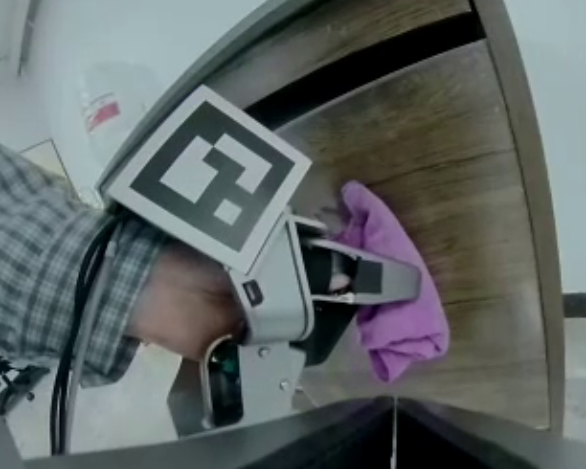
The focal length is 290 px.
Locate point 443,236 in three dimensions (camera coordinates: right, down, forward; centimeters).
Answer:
(12.9, 0.0, 22.8)

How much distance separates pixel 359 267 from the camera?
0.16 m

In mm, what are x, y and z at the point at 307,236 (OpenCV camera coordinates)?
(7, 1, 151)

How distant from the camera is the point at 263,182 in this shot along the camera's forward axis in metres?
0.13

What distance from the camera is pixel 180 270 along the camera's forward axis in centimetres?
14.6

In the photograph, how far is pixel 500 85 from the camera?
0.16 meters

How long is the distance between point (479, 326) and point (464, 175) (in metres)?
0.16

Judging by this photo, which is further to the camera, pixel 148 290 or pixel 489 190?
pixel 489 190

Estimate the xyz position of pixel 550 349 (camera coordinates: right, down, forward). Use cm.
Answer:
(26.1, 12.2, 20.7)

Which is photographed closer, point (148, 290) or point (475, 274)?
point (148, 290)

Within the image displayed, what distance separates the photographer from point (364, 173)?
245 mm

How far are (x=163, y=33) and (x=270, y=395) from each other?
133.2 cm

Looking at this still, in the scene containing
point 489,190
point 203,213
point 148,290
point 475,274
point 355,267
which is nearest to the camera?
point 203,213

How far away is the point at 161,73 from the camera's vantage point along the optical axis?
1.14m

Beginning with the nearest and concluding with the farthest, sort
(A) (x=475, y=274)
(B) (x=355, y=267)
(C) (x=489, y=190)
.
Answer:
(B) (x=355, y=267)
(C) (x=489, y=190)
(A) (x=475, y=274)

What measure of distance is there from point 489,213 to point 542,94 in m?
0.52

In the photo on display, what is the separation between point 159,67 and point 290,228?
1.32m

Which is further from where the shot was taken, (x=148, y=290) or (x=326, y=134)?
(x=326, y=134)

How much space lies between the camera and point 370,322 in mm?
198

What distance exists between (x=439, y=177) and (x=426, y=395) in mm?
303

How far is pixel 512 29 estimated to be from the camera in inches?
5.31

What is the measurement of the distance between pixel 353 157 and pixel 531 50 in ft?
1.84

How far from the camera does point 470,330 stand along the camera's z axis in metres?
0.25
